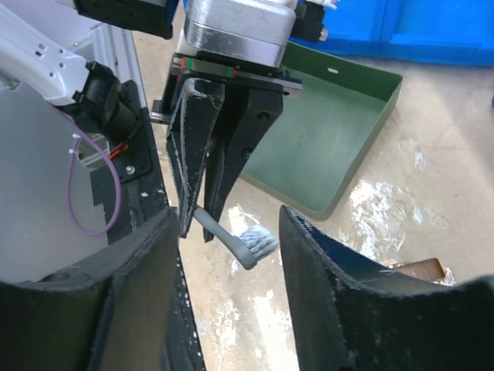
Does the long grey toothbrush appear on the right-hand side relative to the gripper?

Yep.

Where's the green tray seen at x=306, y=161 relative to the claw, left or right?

Right.

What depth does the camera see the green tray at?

18.5 inches.

